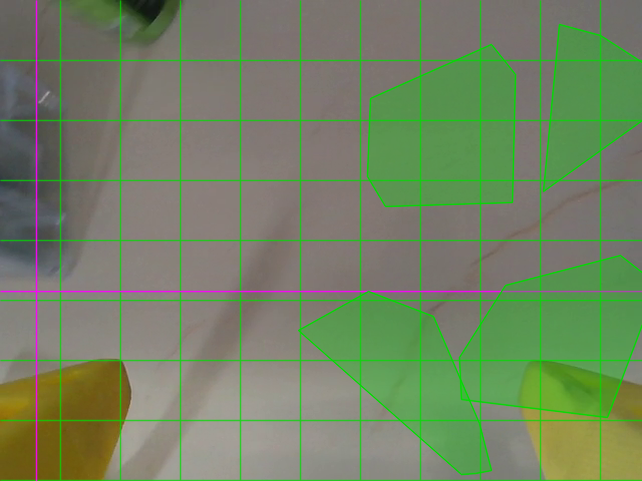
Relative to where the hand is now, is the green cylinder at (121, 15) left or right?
I'd say left.
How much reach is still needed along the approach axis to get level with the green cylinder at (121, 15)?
The green cylinder at (121, 15): 0.135 meters.
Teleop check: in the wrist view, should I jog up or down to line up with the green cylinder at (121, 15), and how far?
The green cylinder at (121, 15) is 0.084 meters up.
